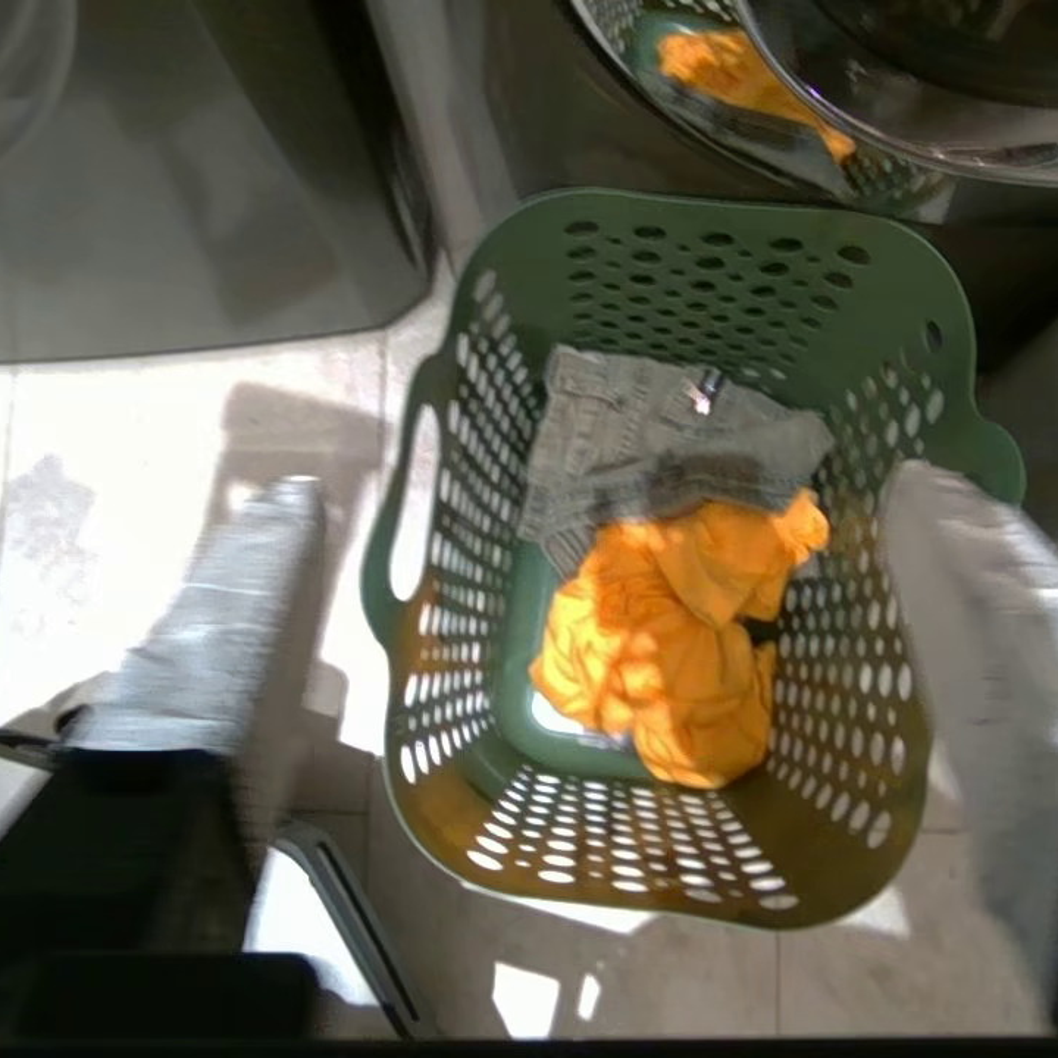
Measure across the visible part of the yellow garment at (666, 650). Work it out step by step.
True size ~ 20.2 cm
Edges: (637, 748), (710, 503)
Size in the image = sqrt((710 - 637)**2 + (748 - 503)**2) = 256 px
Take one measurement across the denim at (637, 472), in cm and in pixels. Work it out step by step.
True size ~ 19.3 cm
Edges: (531, 455), (792, 499)
Size in the image = sqrt((792 - 531)**2 + (499 - 455)**2) = 265 px
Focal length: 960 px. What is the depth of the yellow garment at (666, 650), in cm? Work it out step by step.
Distance = focal length * true size / size in the image = 960 * 20.2 / 256 = 75.8 cm
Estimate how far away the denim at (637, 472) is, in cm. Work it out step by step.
Distance = focal length * true size / size in the image = 960 * 19.3 / 265 = 69.9 cm
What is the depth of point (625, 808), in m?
0.70
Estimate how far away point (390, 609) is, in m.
0.49
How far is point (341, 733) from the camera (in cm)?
80.9
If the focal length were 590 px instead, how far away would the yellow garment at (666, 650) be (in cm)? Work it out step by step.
Distance = focal length * true size / size in the image = 590 * 20.2 / 256 = 46.6 cm
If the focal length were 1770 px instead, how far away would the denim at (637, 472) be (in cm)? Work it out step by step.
Distance = focal length * true size / size in the image = 1770 * 19.3 / 265 = 128.9 cm
